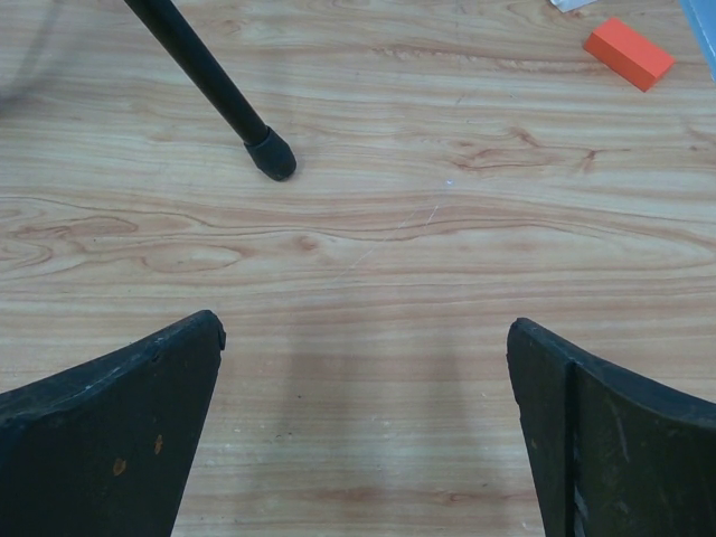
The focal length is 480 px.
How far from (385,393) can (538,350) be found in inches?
3.91

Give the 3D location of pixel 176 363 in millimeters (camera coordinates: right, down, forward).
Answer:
(-45, 23, 120)

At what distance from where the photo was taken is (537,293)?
0.23m

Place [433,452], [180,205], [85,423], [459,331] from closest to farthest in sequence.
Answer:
[85,423]
[433,452]
[459,331]
[180,205]

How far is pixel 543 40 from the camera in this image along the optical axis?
306mm

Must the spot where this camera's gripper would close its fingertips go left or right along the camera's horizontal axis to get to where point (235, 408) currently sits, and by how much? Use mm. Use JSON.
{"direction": "left", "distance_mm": 51}

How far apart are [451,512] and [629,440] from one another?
0.430ft

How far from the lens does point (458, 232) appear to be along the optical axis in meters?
0.24

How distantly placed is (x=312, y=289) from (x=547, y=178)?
14.3 cm

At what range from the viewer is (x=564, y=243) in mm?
241

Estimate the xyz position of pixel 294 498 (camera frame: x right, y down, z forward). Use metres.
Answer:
(-0.024, 0.088, 0.185)

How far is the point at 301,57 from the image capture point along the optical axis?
11.26 inches

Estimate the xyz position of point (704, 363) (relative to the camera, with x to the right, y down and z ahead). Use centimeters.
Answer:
(16.4, 4.5, 21.7)

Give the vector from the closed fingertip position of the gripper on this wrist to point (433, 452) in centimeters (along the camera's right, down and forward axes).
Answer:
(2.9, 5.8, 4.5)

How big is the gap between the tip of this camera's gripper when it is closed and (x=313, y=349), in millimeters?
67

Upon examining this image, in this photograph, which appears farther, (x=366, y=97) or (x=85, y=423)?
(x=366, y=97)

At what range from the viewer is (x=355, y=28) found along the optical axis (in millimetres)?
300

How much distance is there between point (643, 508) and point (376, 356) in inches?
5.72

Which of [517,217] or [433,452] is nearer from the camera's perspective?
[433,452]

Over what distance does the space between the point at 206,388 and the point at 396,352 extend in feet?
0.31

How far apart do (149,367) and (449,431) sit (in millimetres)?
132

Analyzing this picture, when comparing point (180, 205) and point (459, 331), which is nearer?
point (459, 331)

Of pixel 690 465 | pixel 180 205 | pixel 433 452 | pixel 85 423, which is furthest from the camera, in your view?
pixel 180 205

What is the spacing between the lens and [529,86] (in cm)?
28.7

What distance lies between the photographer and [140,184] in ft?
0.80

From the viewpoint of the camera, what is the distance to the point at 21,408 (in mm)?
82

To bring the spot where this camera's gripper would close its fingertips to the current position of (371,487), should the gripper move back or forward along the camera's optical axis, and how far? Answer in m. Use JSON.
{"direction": "forward", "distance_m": 0.039}
